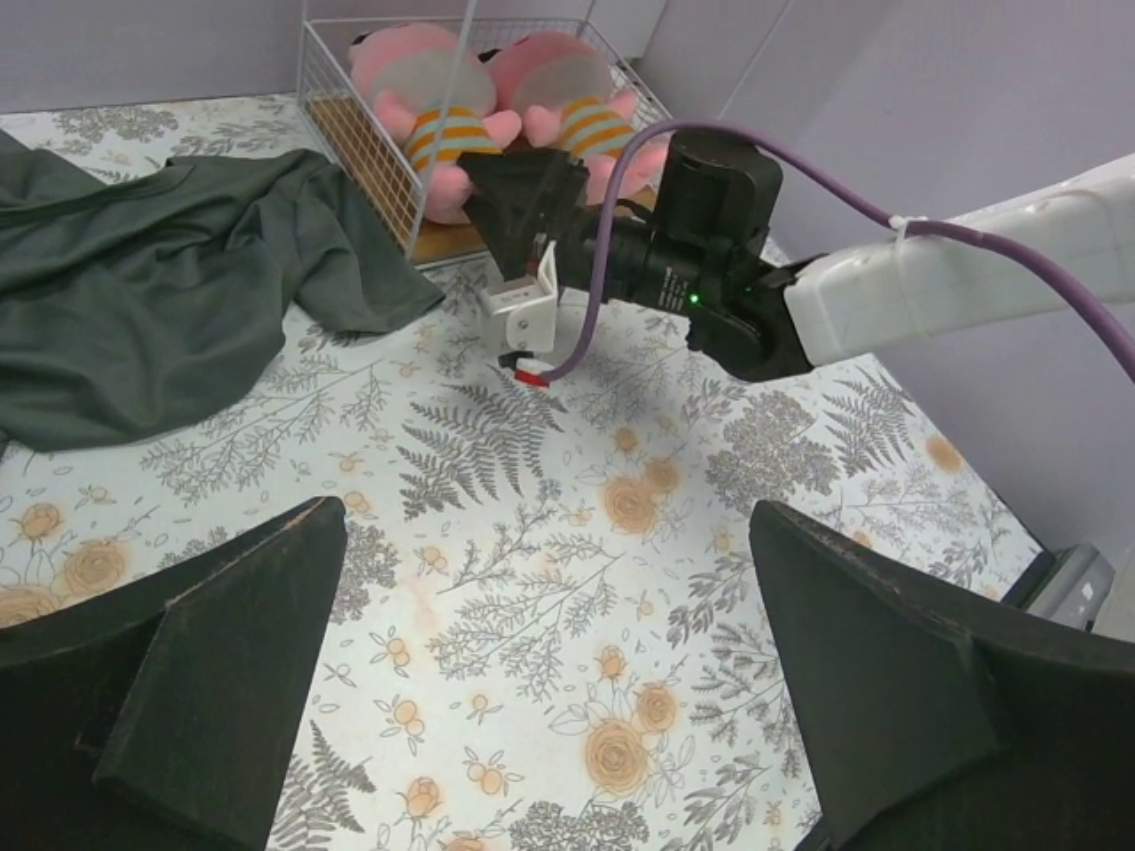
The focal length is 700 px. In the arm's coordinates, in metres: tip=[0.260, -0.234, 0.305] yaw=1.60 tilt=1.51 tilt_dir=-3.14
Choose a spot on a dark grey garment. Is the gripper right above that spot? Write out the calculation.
Dark grey garment: at (148, 291)
Going straight down, the gripper lands at: (352, 759)
Offset right in the picture ≈ -0.179 m
Offset up in the picture ≈ 0.256 m
Picture right, in the arm's axes = (cos(yaw), sin(yaw)) = (cos(1.60), sin(1.60)) = (-0.029, 1.000)
Picture up, in the arm's axes = (-sin(yaw), cos(yaw)) = (-1.000, -0.029)
Move = offset right · picture right + offset up · picture up = -0.179 · (-0.029, 1.000) + 0.256 · (-1.000, -0.029) = (-0.251, -0.186) m
Goal = tip + move = (0.260, -0.234) + (-0.251, -0.186) = (0.009, -0.420) m
Length of the move = √((-0.251)² + (-0.186)²) = 0.312 m
Lined up (within 0.02 m)? 0.312 ≥ 0.02, so no
